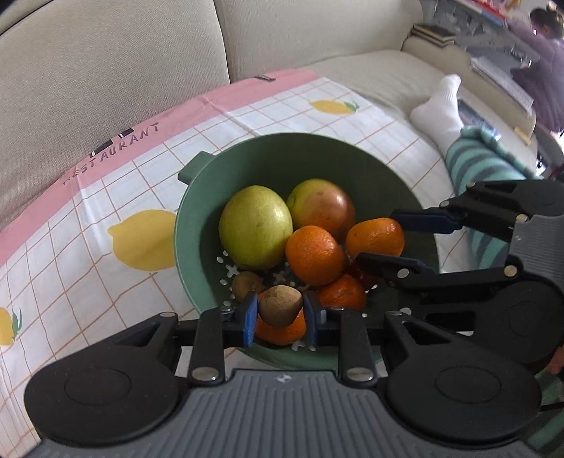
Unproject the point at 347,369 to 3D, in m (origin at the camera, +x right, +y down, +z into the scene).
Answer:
(0.017, 0.036, 0.063)

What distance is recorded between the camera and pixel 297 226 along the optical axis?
0.23 m

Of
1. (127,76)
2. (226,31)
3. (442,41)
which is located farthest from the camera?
(442,41)

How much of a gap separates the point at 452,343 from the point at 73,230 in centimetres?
34.8

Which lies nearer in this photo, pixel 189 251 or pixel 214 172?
pixel 189 251

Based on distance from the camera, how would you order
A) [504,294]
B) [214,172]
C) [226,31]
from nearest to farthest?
1. [504,294]
2. [214,172]
3. [226,31]

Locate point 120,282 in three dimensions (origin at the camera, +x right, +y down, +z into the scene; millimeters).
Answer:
(-157, 46, 216)

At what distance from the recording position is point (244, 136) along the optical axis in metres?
0.33

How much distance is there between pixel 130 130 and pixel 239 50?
0.862ft

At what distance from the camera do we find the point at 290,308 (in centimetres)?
14.2

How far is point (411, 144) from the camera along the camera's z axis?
37.2cm

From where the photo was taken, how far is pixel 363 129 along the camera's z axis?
0.37m

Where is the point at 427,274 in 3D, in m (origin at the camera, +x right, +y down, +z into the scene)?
(0.076, 0.021, 0.124)

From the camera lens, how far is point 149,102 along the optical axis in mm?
368

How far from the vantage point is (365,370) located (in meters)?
0.06

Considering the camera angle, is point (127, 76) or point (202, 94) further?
point (202, 94)

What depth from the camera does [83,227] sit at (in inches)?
9.43

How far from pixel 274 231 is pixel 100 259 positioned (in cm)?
18.4

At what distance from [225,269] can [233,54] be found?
434 millimetres

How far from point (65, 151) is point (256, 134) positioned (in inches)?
12.62

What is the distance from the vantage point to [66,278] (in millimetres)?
210

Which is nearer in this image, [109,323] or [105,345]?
[105,345]

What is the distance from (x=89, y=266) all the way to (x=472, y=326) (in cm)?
31.5
